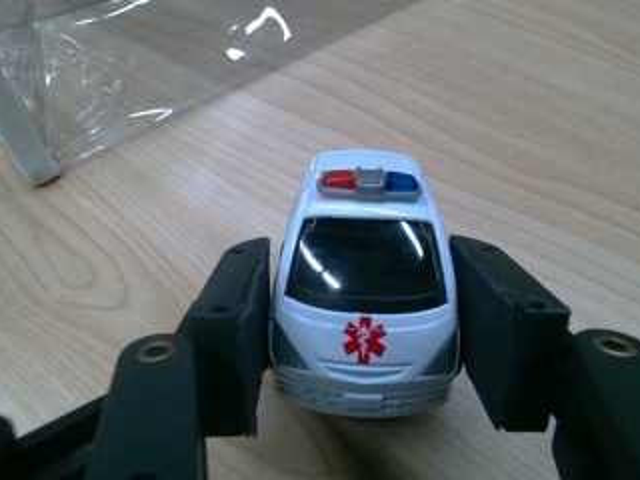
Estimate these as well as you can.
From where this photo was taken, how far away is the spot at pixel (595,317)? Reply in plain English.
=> In camera coordinates, the spot at pixel (595,317) has a depth of 12.9cm.
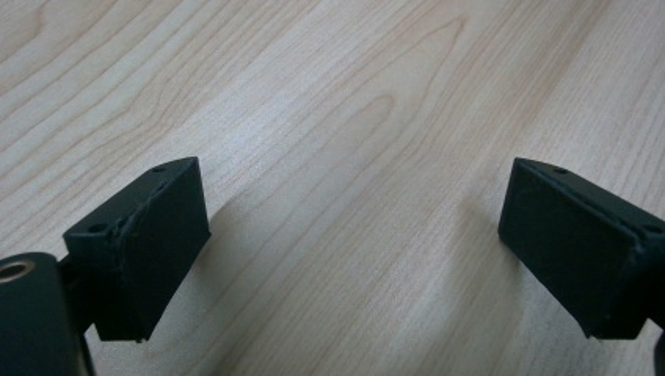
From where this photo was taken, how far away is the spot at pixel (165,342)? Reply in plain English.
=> In camera coordinates, the spot at pixel (165,342) has a depth of 8.6cm.
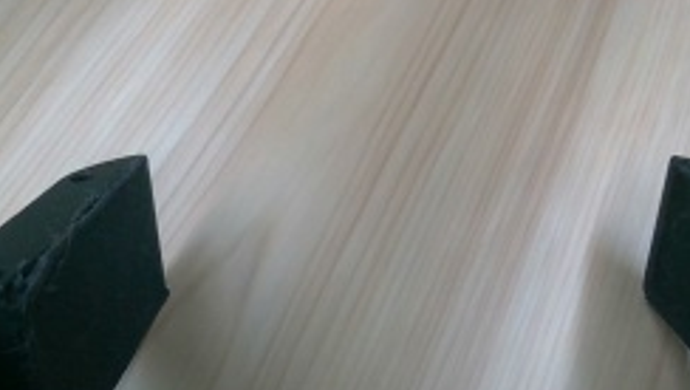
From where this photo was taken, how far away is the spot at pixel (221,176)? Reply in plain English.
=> In camera coordinates, the spot at pixel (221,176) has a depth of 10.7cm.
